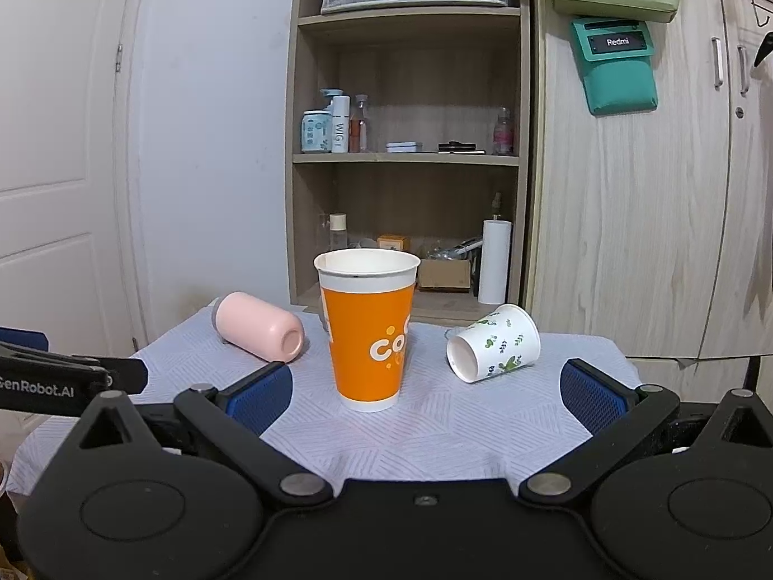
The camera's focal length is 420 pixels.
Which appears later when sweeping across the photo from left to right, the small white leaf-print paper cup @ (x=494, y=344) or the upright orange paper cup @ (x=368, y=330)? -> The small white leaf-print paper cup.
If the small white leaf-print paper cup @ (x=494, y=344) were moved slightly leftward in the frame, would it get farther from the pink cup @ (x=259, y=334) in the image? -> No.
